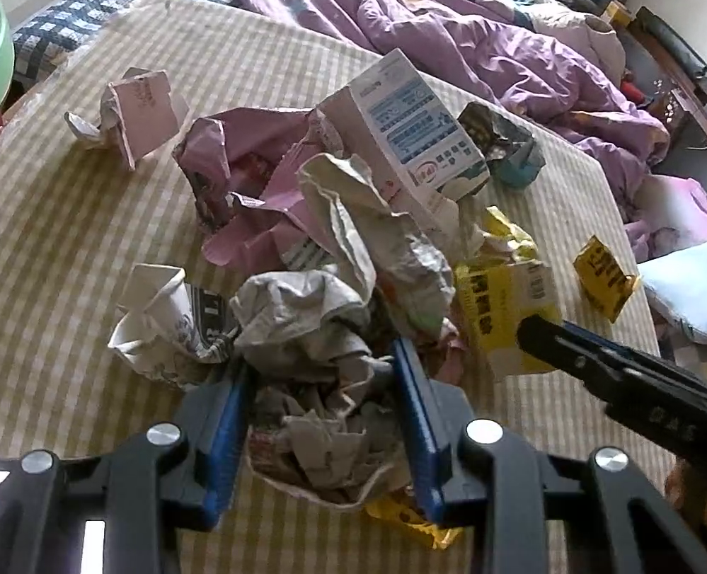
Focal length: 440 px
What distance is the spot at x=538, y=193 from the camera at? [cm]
roughly 35.5 centimetres
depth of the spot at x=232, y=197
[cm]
roughly 17.9 centimetres
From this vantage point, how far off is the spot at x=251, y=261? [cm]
roughly 16.6 centimetres
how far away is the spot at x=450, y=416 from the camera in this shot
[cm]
roughly 8.7 centimetres
